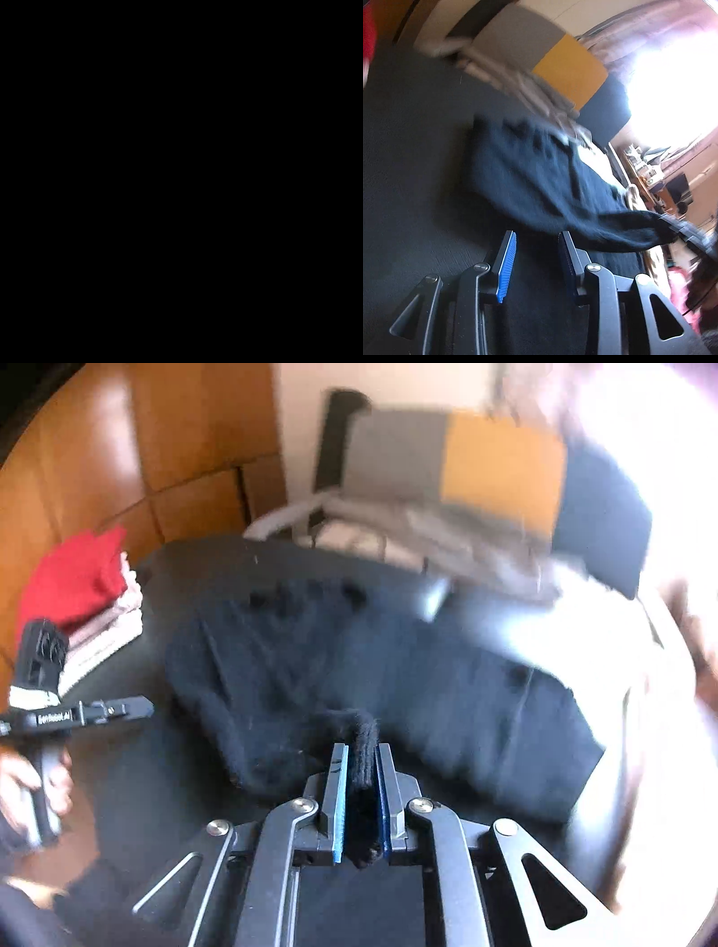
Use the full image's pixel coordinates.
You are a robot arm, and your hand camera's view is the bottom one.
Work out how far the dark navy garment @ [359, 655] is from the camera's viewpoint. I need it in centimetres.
Its depth is about 26.2 centimetres.
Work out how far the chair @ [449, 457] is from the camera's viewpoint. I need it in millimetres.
That's 636 millimetres.
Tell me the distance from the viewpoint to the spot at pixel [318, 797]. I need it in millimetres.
About 83 millimetres.
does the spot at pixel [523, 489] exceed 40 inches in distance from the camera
No.
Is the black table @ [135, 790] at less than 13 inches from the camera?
Yes.
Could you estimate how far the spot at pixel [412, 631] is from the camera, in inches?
11.2 inches or so.
